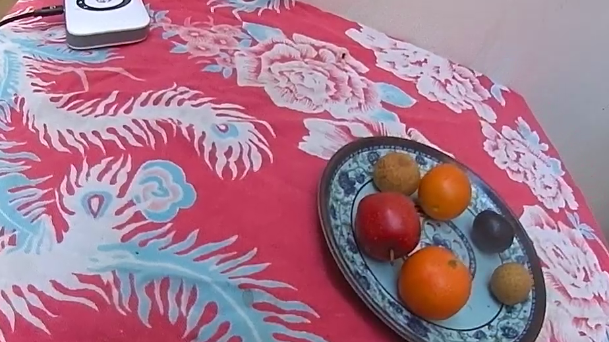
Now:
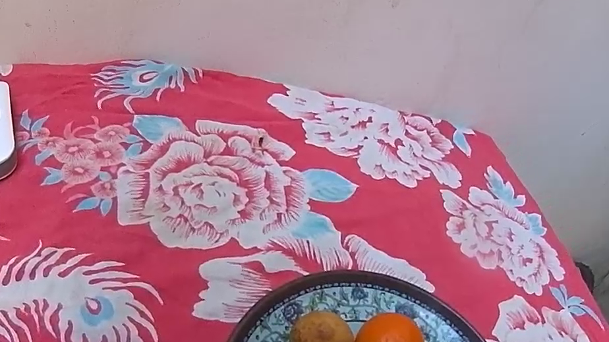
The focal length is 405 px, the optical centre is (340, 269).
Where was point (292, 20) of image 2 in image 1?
out of view
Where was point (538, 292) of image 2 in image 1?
[555, 210]
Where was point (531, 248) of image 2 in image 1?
[551, 180]
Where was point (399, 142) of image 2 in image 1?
[448, 81]
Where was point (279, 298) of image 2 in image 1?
[364, 145]
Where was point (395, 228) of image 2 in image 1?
[445, 134]
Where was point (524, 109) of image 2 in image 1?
[553, 76]
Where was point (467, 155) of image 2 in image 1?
[502, 105]
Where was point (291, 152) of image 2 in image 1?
[366, 69]
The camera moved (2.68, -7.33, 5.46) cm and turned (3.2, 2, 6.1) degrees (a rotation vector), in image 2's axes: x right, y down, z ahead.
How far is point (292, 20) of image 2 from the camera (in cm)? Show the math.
Same point in image 1: out of view, so can't triangulate
Depth by eye ≈ 26.9 cm
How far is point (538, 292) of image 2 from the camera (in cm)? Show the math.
Same point in image 1: (555, 210)
Lens distortion: too large to triangulate
Depth by eye ≈ 28.3 cm
